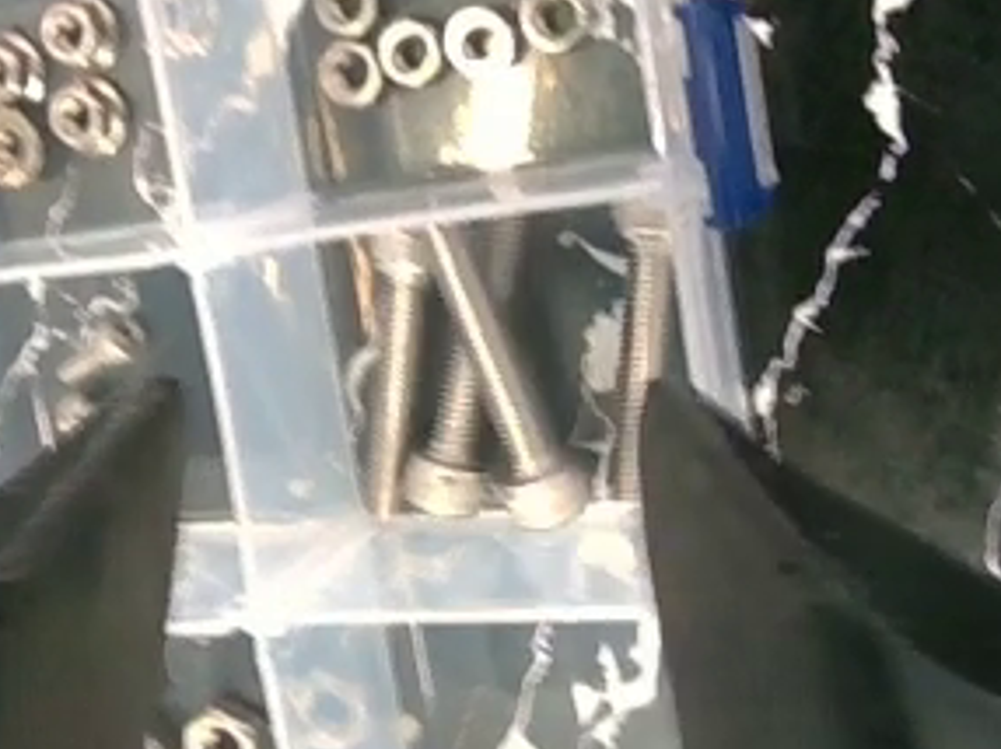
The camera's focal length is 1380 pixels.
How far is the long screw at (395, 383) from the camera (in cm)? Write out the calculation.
Real span ≈ 4.4 cm
Edge pixels: (391, 516), (401, 236)
Apparent span = √((401 − 391)² + (516 − 236)²) = 280 px
Distance = focal length × real span / apparent span = 1380 × 4.4 / 280 = 21.7 cm
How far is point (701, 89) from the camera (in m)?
0.15
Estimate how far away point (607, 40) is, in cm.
19.8
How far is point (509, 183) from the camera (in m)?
0.20
